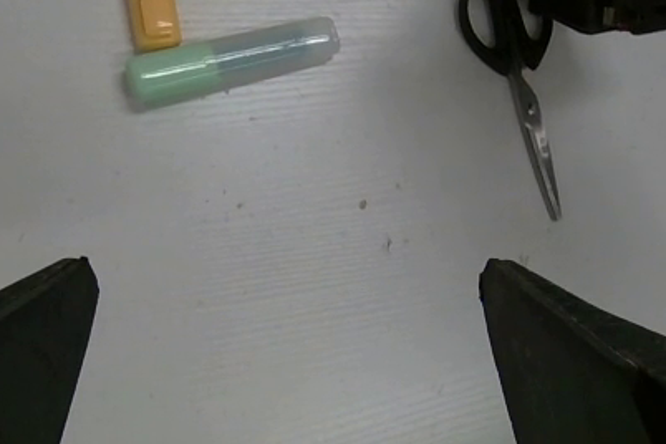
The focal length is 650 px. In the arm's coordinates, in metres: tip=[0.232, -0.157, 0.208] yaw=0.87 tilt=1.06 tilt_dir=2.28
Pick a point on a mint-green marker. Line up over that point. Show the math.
Mint-green marker: pixel (166, 77)
Spot straight below the gripper: (199, 287)
Error right in the image ~ -0.019 m
Error up in the image ~ 0.105 m
Image right, in the arm's axes = (cos(yaw), sin(yaw)) = (cos(0.87), sin(0.87)) = (0.645, 0.764)
Image up, in the arm's axes = (-sin(yaw), cos(yaw)) = (-0.764, 0.645)
Move = error right * image right + error up * image up = -0.019 * (0.645, 0.764) + 0.105 * (-0.764, 0.645) = (-0.092, 0.053) m
New position = tip + move = (0.232, -0.157) + (-0.092, 0.053) = (0.140, -0.104) m
Distance to move = sqrt((-0.092)**2 + 0.053**2) = 0.106 m
Lined up already (within 0.02 m)? 0.106 >= 0.02, so no
